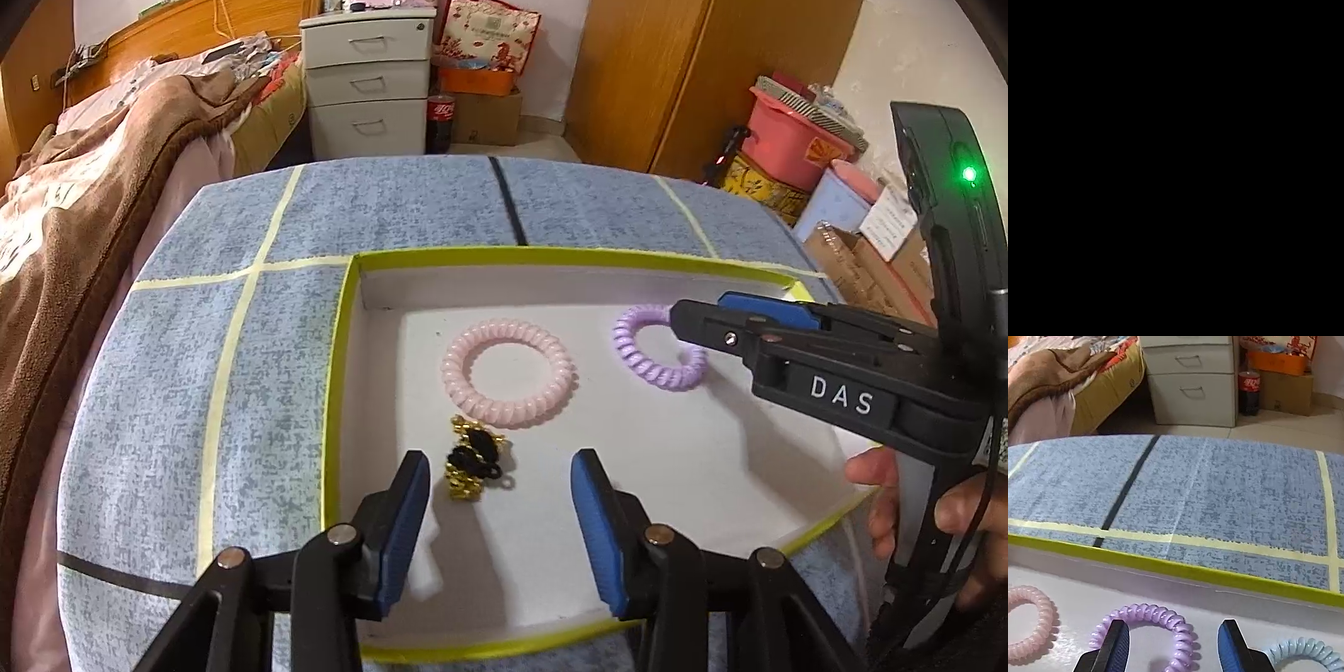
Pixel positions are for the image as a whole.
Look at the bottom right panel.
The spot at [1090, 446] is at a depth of 28.1 centimeters.
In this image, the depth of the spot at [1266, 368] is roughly 121.4 centimeters.
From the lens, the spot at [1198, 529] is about 18.1 centimeters away.
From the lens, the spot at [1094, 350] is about 111.8 centimeters away.
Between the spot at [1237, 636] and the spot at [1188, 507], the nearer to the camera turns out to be the spot at [1237, 636].
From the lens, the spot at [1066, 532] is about 19.7 centimeters away.
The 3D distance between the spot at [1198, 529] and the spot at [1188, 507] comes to 2.1 centimeters.
